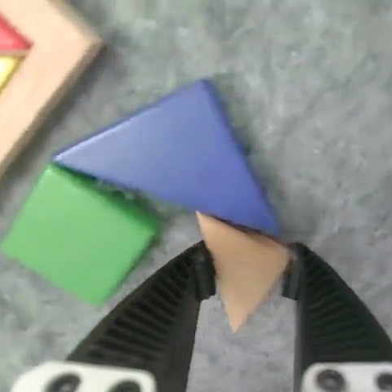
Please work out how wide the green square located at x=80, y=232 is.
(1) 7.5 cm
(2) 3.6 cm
2
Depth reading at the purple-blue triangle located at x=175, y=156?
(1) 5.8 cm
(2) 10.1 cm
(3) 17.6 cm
2
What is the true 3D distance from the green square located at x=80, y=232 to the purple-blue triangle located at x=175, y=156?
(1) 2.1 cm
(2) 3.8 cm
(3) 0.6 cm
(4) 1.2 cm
2
